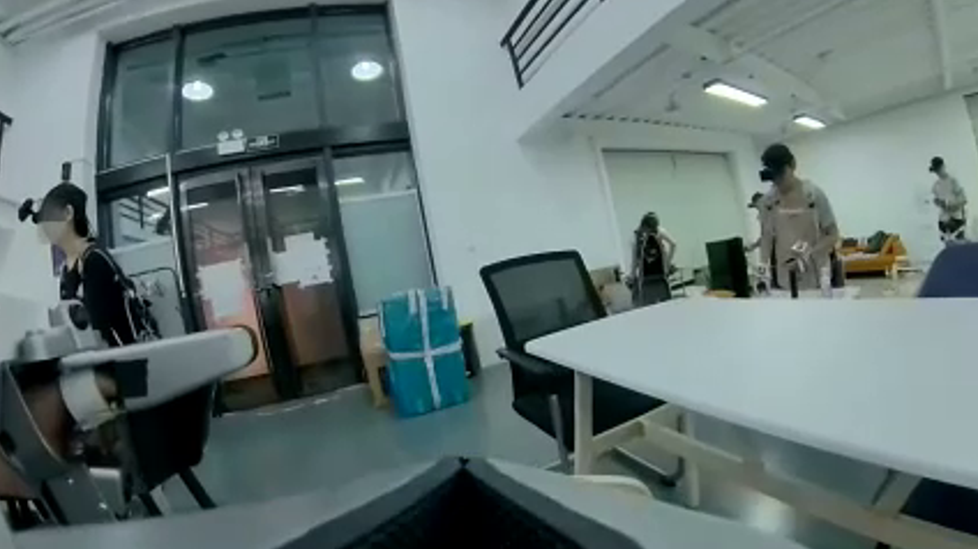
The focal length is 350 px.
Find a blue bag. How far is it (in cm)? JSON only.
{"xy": [418, 351], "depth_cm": 242.8}
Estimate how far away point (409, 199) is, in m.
3.71
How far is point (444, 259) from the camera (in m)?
3.48
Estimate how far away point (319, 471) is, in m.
1.79
